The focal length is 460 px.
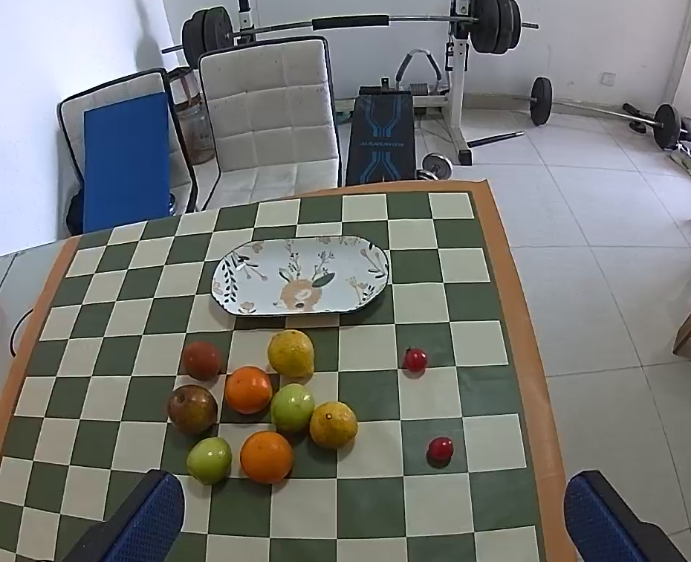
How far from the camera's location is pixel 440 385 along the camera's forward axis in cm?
58.1

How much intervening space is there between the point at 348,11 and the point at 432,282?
6.477 feet

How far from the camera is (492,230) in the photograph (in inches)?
30.14

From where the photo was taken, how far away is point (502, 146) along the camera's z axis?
7.295ft

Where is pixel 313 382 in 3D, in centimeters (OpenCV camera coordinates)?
(-4.3, 13.5, 60.1)

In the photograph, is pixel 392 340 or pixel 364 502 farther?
pixel 392 340

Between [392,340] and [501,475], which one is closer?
[501,475]

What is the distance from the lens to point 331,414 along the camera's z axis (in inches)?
20.21

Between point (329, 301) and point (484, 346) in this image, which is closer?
point (484, 346)

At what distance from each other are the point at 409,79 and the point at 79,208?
1.772 m

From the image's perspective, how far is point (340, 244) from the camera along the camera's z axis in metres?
0.741

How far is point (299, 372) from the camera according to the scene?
58.5 cm

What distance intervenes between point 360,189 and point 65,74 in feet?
3.974

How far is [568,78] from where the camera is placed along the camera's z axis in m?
2.330

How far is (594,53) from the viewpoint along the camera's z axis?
2181mm

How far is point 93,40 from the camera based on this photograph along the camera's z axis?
4.619 feet

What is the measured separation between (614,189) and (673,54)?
1.211m

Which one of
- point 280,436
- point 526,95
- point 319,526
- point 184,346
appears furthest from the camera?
point 526,95

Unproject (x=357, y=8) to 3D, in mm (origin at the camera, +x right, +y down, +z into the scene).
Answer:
(41, -1413, 2066)

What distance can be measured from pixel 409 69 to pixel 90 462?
232.1cm

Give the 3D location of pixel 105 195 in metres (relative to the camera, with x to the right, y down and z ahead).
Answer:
(-0.735, -0.282, 1.256)

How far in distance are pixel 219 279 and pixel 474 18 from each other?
1790 millimetres

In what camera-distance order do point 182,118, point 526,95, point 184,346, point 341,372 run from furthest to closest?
1. point 526,95
2. point 182,118
3. point 184,346
4. point 341,372
